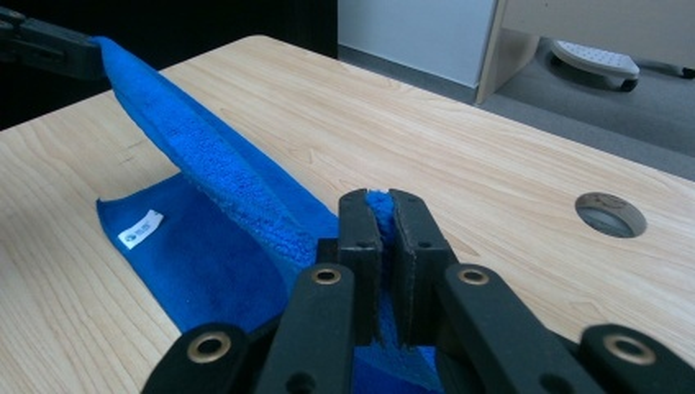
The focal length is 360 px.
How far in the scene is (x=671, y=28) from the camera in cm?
103.3

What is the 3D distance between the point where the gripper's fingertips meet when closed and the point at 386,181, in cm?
21.1

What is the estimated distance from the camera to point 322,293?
6.5cm

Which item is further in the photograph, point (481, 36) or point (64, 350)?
point (481, 36)

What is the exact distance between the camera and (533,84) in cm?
161.6

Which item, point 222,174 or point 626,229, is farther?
point 626,229

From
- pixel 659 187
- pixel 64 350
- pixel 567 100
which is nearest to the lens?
pixel 64 350

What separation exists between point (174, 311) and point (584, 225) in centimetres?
30.7

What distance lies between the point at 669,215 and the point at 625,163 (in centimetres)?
6.5

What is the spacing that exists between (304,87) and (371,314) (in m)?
0.411

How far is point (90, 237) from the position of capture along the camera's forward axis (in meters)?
0.286

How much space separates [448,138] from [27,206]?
39.7 centimetres

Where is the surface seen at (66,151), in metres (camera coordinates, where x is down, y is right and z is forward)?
(-0.047, -0.295, 0.372)

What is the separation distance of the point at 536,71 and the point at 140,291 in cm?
191.3

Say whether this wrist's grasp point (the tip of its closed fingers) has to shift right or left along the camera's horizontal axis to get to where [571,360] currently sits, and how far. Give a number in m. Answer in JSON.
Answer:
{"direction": "right", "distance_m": 0.022}

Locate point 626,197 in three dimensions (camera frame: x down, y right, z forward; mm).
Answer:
(1, 235, 296)

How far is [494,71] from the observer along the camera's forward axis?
1.463 metres

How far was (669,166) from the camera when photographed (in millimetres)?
1190

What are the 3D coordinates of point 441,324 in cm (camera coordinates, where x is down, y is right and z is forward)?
(2.7, 2.0, 7.4)

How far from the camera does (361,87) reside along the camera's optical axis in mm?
447

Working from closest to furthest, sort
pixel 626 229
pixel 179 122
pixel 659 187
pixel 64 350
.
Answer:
pixel 179 122
pixel 64 350
pixel 626 229
pixel 659 187

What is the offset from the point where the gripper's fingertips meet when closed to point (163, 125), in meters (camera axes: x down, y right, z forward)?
(-0.045, -0.109, 0.082)

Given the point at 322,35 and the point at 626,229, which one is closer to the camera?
the point at 626,229

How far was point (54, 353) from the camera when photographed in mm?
219

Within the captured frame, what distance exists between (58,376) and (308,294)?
23.5 cm

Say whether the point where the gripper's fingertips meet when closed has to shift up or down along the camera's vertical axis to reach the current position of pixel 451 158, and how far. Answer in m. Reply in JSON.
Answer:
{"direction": "up", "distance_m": 0.043}

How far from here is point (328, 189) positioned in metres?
0.315
